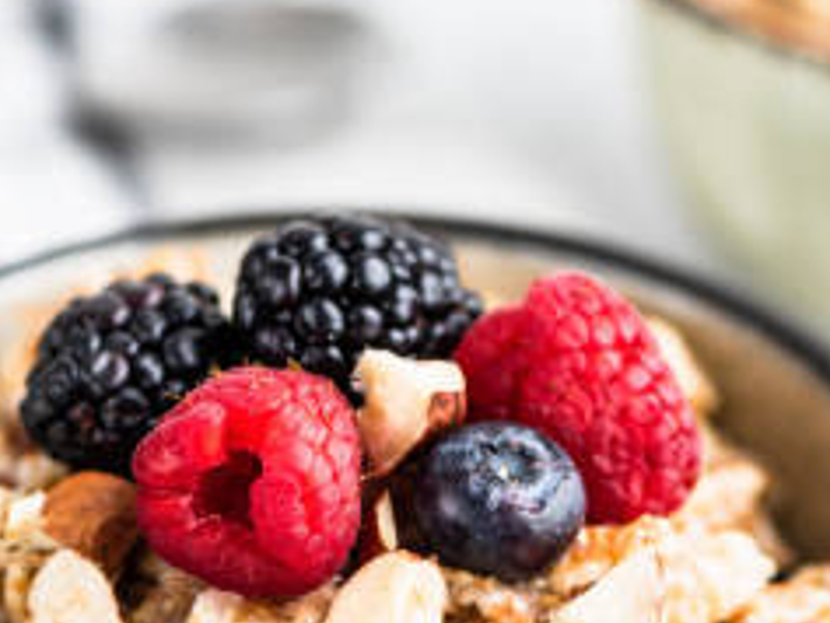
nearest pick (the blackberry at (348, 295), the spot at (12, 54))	The blackberry at (348, 295)
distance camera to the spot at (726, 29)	52.5 centimeters
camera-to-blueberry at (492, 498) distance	38.5 centimeters
